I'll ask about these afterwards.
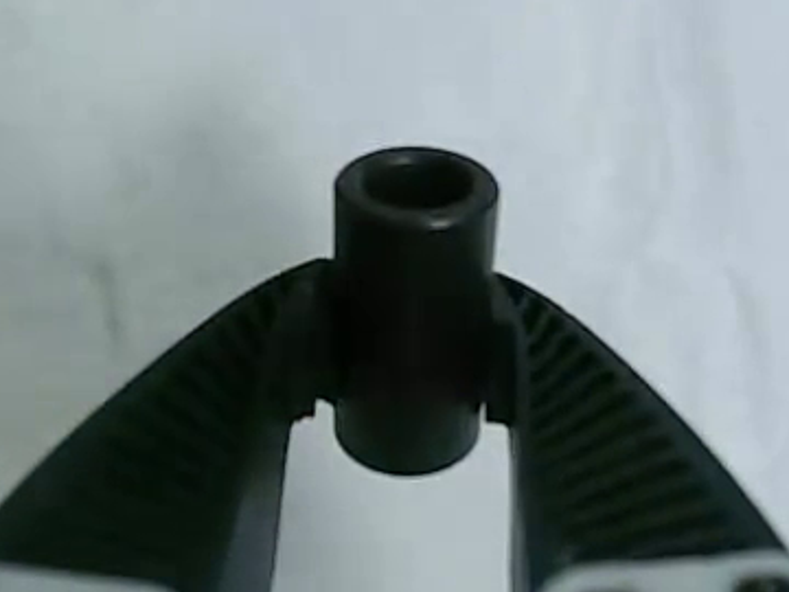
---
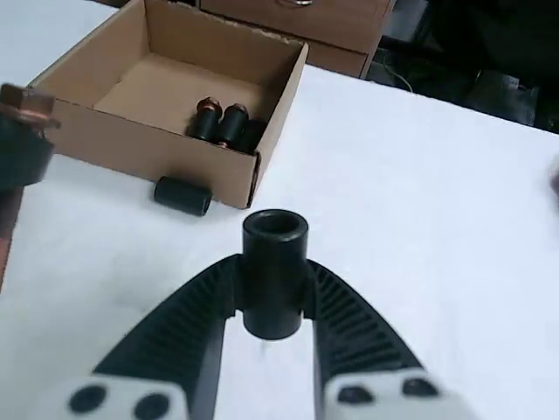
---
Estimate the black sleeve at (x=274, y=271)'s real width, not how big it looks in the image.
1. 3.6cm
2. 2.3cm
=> 2
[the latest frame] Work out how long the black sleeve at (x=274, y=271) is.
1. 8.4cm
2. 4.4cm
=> 2
